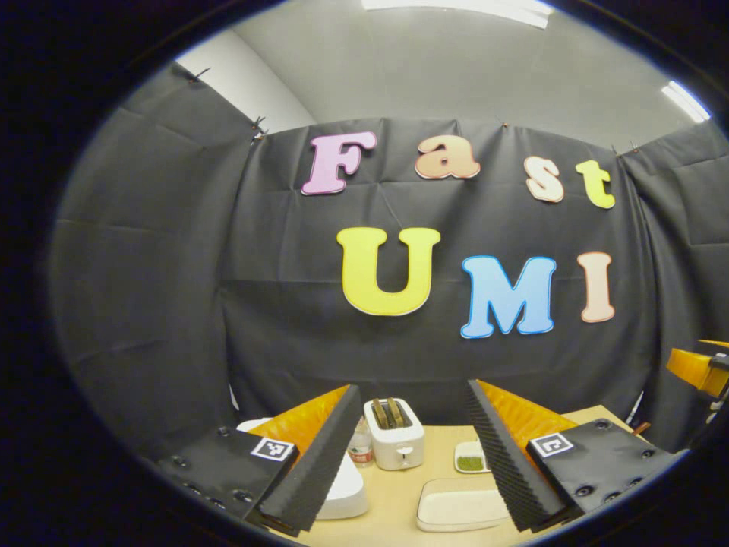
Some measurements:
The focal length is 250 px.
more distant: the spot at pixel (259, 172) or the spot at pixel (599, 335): spot at pixel (259, 172)
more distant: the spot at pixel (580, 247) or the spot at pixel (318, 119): spot at pixel (318, 119)
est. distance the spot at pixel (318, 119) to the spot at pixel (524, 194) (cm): 234.8
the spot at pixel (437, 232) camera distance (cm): 60.8
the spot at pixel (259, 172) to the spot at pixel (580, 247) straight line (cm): 109.9
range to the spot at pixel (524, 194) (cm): 55.8
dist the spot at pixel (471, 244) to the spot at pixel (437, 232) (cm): 9.8
